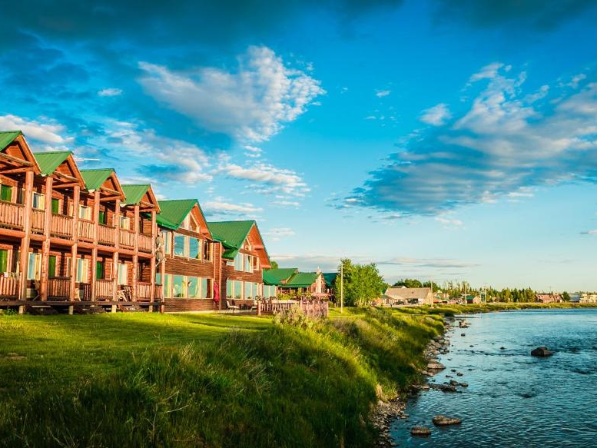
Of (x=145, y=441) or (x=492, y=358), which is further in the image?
(x=492, y=358)

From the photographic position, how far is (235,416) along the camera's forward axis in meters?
9.58

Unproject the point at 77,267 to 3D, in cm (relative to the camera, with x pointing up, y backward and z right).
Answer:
(-260, -3029, -1310)

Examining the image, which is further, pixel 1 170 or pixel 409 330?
pixel 409 330

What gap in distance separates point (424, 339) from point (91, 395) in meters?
35.4

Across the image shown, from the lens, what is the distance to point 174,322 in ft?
80.1

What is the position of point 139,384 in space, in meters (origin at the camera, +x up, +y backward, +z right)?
(-2.63, -8.37, -2.60)

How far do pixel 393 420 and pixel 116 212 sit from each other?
22.7 metres

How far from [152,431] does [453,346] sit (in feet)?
118

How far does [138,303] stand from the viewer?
32.7 m

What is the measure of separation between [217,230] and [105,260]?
64.5 ft

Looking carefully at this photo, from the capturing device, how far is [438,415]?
15.7 m

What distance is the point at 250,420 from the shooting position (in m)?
9.79

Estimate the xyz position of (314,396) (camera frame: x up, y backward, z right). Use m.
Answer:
(-4.42, -13.06, 0.41)

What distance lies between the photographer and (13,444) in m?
6.33

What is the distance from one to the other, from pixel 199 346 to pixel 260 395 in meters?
2.39

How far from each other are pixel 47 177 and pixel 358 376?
18.8 meters

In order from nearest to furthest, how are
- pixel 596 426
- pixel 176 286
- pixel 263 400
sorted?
pixel 263 400
pixel 596 426
pixel 176 286

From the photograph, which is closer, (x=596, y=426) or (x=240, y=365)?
(x=240, y=365)

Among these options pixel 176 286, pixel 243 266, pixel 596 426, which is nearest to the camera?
pixel 596 426

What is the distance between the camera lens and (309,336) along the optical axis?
732 inches

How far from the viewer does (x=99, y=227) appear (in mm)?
30179

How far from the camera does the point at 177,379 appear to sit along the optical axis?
31.2ft
